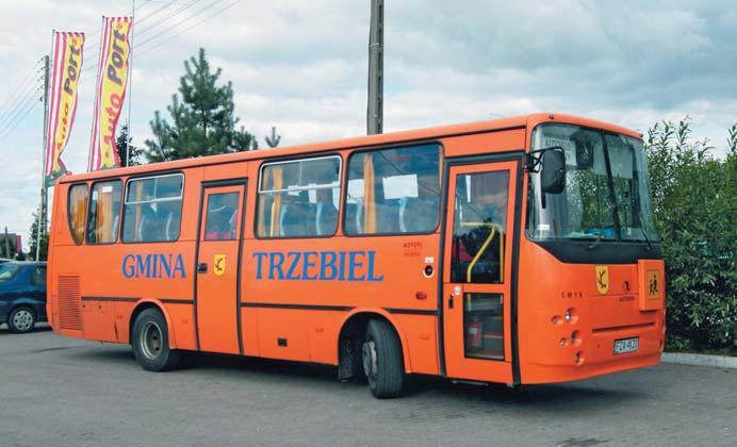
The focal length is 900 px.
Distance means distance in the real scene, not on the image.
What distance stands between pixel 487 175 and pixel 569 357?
2.04 metres

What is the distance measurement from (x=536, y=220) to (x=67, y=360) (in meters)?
9.40

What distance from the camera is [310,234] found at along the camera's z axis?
11133 millimetres

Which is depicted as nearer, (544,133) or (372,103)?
(544,133)

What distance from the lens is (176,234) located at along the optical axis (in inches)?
514

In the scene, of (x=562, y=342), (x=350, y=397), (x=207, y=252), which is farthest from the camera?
(x=207, y=252)

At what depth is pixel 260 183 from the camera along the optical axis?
11969 millimetres

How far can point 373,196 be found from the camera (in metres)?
10.4

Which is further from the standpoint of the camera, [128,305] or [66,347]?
[66,347]

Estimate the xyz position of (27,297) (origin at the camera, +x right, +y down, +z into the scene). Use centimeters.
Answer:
(-796, 173, 2102)

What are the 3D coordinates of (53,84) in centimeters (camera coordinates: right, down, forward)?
(-1079, -477, 3089)

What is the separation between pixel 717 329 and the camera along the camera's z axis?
44.2ft

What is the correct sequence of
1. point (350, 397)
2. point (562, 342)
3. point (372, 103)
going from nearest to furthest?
point (562, 342) < point (350, 397) < point (372, 103)

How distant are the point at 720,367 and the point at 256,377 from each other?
21.9 ft

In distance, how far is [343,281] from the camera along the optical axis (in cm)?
1058

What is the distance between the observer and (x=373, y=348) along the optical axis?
10.2 m

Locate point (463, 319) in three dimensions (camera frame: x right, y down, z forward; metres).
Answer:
(0.98, 0.99, 9.29)

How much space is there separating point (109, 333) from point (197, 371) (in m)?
1.78

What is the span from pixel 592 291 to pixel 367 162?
10.2ft

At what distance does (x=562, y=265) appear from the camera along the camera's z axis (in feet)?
28.7

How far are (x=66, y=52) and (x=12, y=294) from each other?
1263cm

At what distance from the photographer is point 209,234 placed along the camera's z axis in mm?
12562

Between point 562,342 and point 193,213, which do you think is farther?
point 193,213
